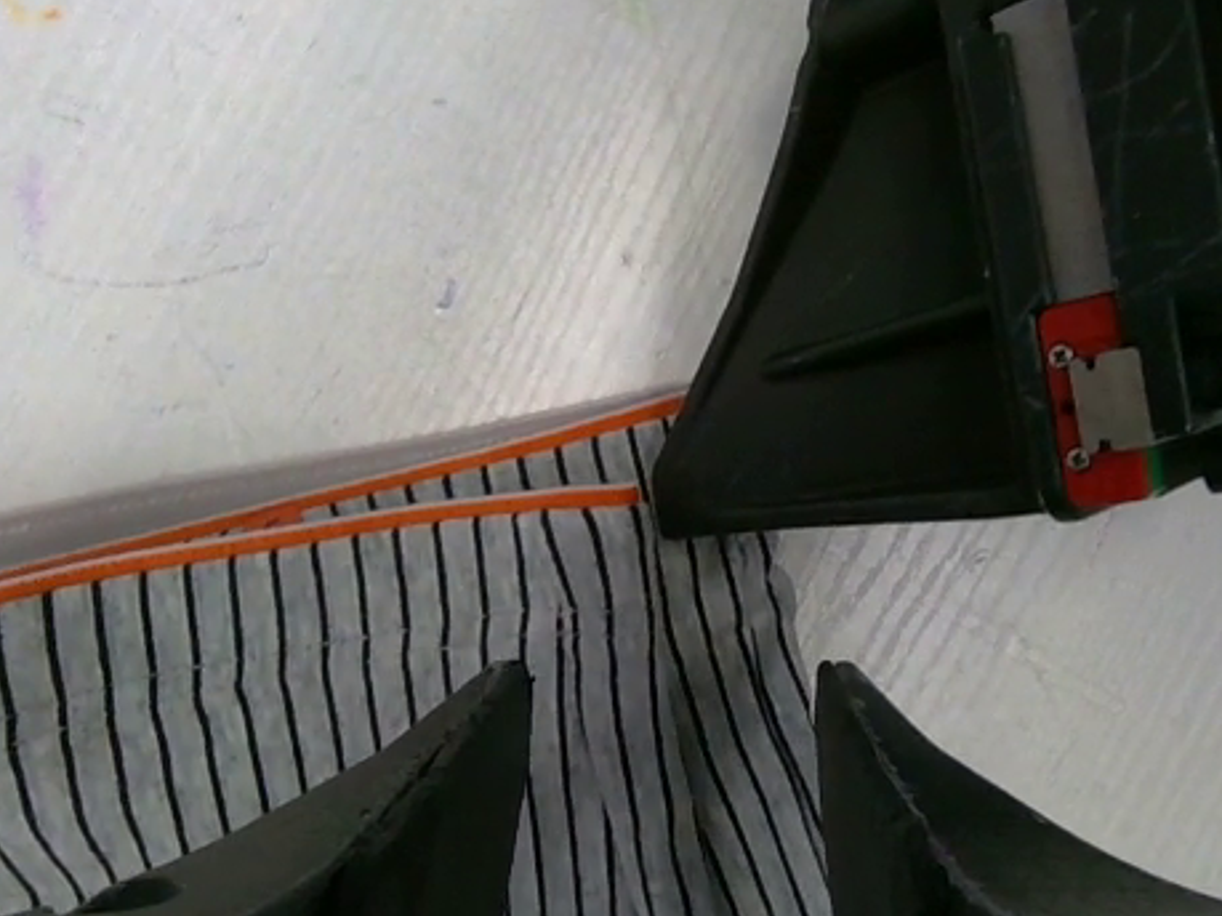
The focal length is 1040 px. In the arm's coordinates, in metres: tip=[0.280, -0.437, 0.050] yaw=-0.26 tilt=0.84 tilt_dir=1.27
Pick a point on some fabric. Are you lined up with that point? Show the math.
Fabric: pixel (81, 720)
Where the gripper would land if lowered vertically: (675, 651)
Error right in the image ≈ -0.088 m
Error up in the image ≈ -0.007 m
Image right, in the arm's axes = (cos(yaw), sin(yaw)) = (cos(-0.26), sin(-0.26)) = (0.966, -0.257)
Image up, in the arm's axes = (-sin(yaw), cos(yaw)) = (0.257, 0.966)
Move = error right × image right + error up × image up = -0.088 × (0.966, -0.257) + (-0.007) × (0.257, 0.966) = (-0.087, 0.016) m
Target = tip + move = (0.280, -0.437) + (-0.087, 0.016) = (0.193, -0.421) m
Distance to move = √((-0.087)² + 0.016²) = 0.088 m
Lined up (within 0.02 m)? 0.088 ≥ 0.02, so no
